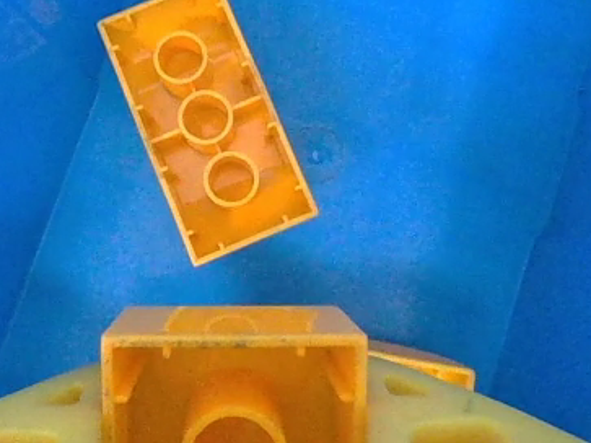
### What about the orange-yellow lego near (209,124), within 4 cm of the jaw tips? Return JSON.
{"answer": false}

